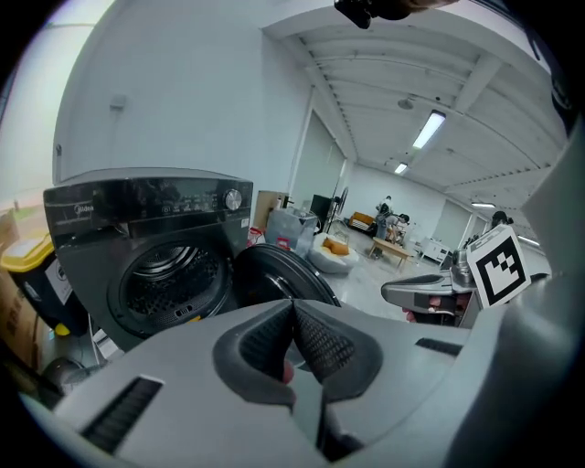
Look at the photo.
1. Camera-to-open drum seen at column 165, row 279 range?
0.44 m
2. i need the depth for the door seen at column 279, row 275
0.36 m
3. Work out how far the point at column 305, row 195 is from the camera's viewpoint.
3.03 m
4. Which has the larger depth value, the point at column 228, row 291 or the point at column 385, row 118?
the point at column 385, row 118
5. how far away is the point at column 367, row 288 from the camera in this shot
2.03 m
6. Which is closer to where the photo was taken from, the point at column 351, row 259 or the point at column 271, row 226?
the point at column 271, row 226
